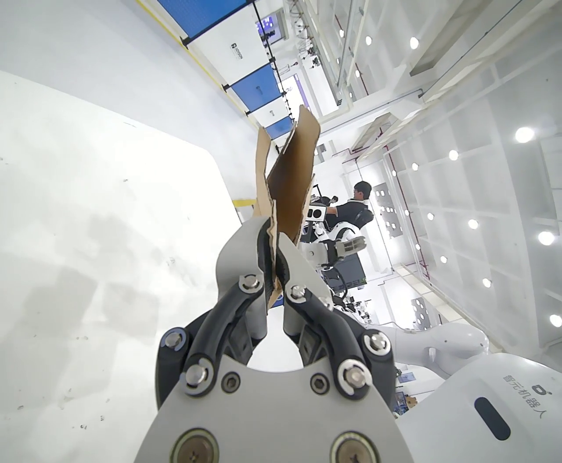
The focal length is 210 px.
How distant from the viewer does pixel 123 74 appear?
149.7 centimetres

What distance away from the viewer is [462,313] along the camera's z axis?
5853mm

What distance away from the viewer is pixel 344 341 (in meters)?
0.068

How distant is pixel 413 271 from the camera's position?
724.7 centimetres

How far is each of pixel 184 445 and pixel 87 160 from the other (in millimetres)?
404

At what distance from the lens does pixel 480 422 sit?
271mm

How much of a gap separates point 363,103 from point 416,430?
21.594 ft

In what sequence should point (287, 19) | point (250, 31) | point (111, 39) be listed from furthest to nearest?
1. point (287, 19)
2. point (250, 31)
3. point (111, 39)

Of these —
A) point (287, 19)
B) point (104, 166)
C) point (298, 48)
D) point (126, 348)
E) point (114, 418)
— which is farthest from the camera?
point (298, 48)

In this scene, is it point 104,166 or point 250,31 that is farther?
point 250,31

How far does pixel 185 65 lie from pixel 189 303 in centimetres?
342.3

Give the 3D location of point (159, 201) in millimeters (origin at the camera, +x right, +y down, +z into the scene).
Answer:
(-235, -75, 427)

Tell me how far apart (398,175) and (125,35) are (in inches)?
304.00

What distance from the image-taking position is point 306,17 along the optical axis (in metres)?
5.267

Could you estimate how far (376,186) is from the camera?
7243 millimetres

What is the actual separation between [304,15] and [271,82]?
3.264 metres

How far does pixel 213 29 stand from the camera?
270.5 cm

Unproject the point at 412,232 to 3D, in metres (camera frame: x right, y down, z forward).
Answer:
(4.765, -0.184, 7.116)

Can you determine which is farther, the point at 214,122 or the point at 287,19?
the point at 287,19

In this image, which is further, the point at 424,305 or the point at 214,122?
the point at 424,305

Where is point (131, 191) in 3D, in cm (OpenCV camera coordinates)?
(-25.5, -8.2, 36.6)

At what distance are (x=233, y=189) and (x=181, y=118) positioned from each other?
983mm

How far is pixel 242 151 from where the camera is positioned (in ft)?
12.251
